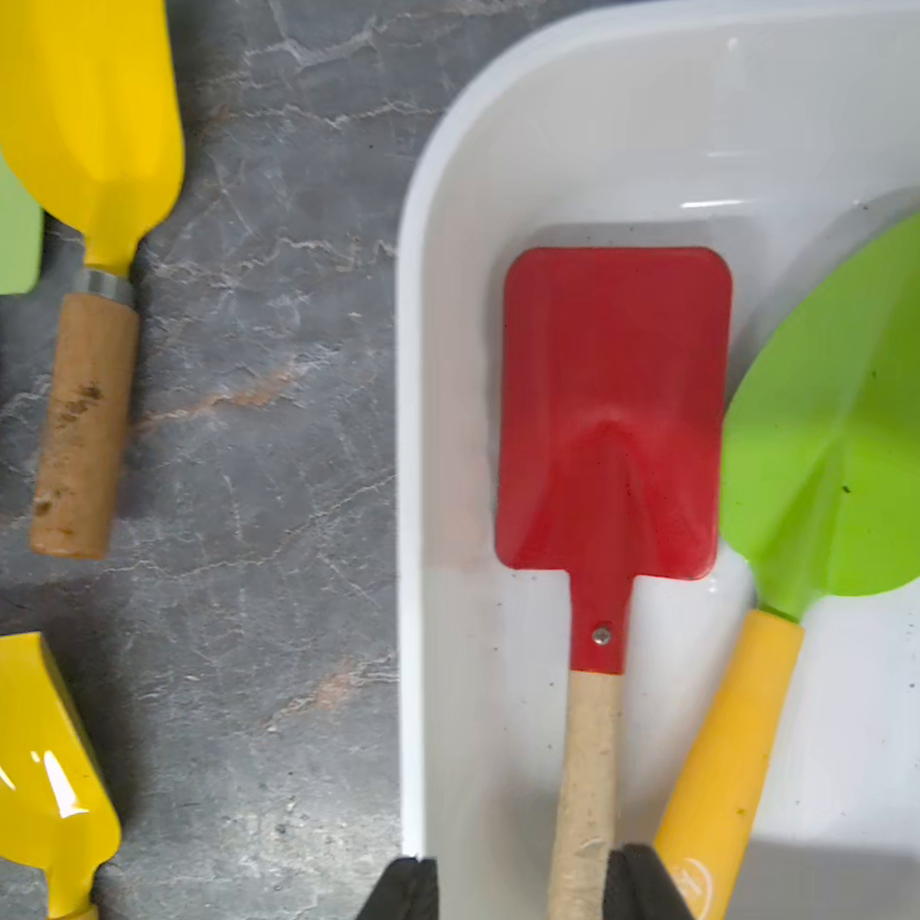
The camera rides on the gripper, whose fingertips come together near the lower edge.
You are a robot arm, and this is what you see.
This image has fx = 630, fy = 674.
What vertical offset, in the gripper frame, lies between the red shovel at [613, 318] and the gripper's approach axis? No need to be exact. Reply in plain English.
Should be 0.06 m up.
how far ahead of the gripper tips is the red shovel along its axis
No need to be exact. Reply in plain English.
Estimated 0.14 m.
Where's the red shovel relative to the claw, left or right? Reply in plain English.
right
